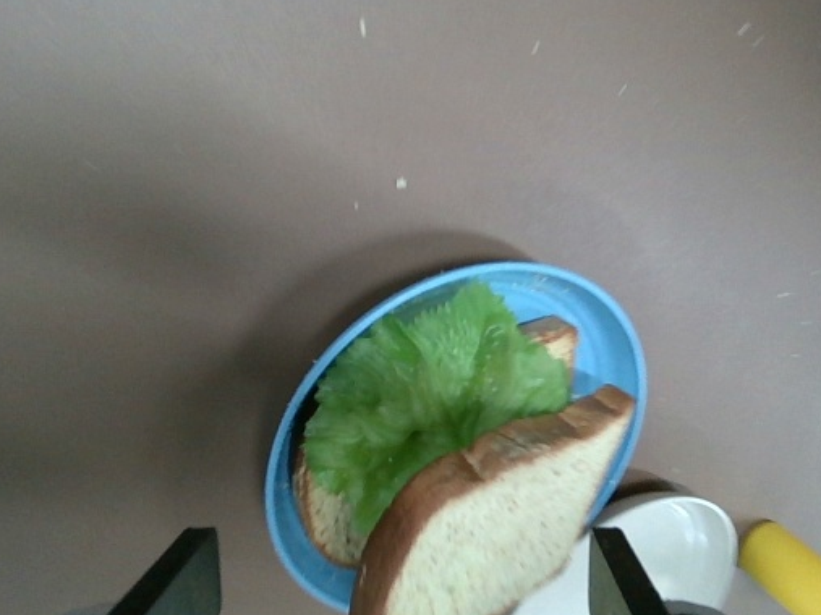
Right now, the slice at pixel (x=489, y=521) is 67 millimetres from the gripper tips.
The side offset from the fingertips to the blue plate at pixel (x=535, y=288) works out to 52 millimetres to the right.
Measured sideways from the fingers, the position of the lettuce leaf is 4 millimetres to the right.
